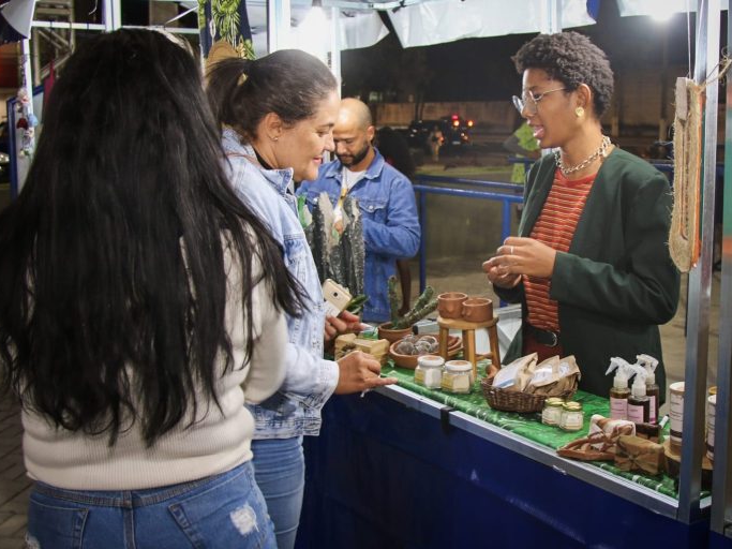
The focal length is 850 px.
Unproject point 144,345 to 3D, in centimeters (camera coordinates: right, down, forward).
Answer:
(-36, 12, 138)

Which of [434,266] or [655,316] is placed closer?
[655,316]

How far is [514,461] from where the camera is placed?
2269 mm

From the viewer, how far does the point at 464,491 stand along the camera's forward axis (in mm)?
2485

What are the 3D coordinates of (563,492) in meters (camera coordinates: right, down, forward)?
(0.49, 0.54, 2.13)

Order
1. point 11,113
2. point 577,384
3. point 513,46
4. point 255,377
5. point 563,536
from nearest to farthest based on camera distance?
1. point 255,377
2. point 563,536
3. point 577,384
4. point 11,113
5. point 513,46

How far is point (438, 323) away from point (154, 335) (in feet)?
5.14

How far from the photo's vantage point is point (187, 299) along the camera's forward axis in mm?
1376

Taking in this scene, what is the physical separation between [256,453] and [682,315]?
20.6 ft

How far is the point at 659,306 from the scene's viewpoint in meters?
2.42

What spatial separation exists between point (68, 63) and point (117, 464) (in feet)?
2.27

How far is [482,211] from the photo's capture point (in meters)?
12.5

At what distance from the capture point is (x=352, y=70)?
3978cm

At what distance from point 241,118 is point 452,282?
23.4ft

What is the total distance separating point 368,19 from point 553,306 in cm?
481

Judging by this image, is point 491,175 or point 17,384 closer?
point 17,384

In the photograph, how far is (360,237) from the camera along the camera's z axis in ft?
11.9

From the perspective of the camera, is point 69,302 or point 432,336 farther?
point 432,336

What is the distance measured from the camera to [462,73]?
41.5m

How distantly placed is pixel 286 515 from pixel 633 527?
2.68 feet

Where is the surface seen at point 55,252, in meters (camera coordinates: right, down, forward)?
(-0.49, -0.03, 1.35)

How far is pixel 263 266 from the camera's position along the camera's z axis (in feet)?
4.85

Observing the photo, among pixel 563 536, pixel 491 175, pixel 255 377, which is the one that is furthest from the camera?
pixel 491 175
